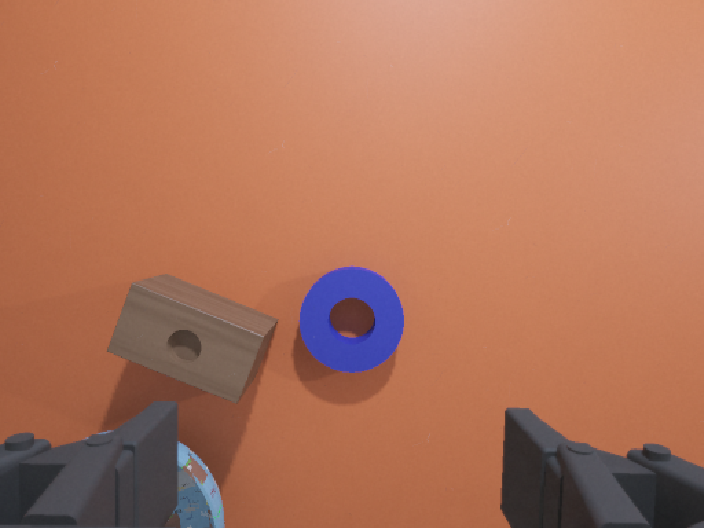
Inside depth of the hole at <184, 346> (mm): 7mm
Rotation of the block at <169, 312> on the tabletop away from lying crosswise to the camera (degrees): 22°
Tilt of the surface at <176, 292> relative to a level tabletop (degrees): 90°
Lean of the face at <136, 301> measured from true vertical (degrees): 90°
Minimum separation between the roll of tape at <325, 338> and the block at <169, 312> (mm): 17mm
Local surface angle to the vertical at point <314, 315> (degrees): 90°
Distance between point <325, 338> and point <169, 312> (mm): 100mm
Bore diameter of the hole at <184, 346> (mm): 21mm
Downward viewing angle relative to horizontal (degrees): 85°
